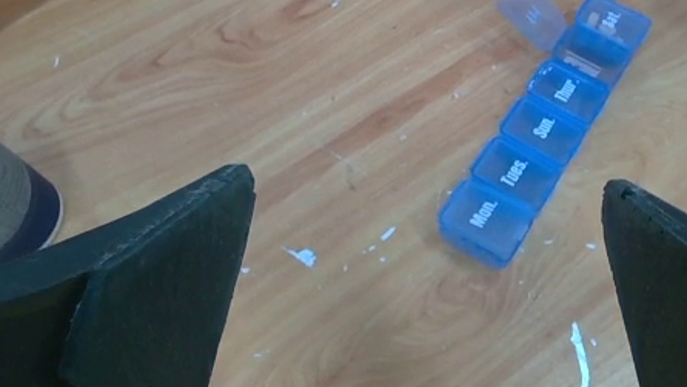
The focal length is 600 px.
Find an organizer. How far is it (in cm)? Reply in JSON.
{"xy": [492, 208], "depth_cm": 27.5}
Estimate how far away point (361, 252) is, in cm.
29.3
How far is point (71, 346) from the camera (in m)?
0.076
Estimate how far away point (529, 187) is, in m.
0.286
